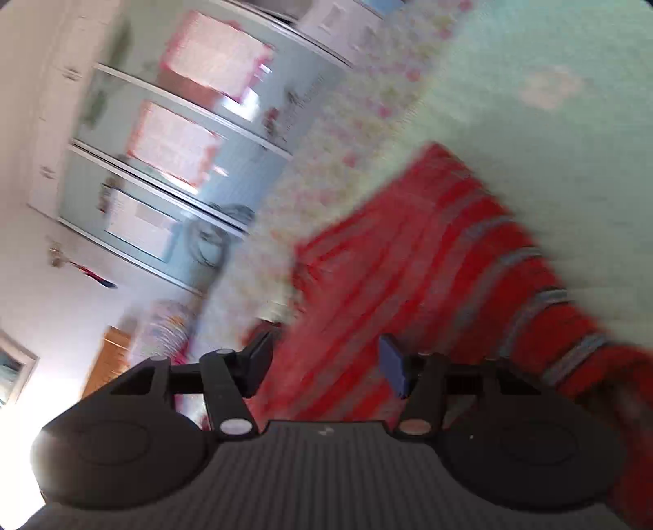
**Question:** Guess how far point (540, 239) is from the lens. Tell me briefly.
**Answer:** Measured from the camera, point (540, 239) is 126 mm away.

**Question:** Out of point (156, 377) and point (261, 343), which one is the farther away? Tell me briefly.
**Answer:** Given point (156, 377) and point (261, 343), the farther one from the lens is point (261, 343).

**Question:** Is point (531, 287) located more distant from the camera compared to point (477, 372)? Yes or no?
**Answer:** Yes

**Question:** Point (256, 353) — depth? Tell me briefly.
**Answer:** Along the camera's viewing axis, point (256, 353) is 109 mm out.

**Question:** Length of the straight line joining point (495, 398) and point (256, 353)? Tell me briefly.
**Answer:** From point (495, 398) to point (256, 353) it is 83 mm.

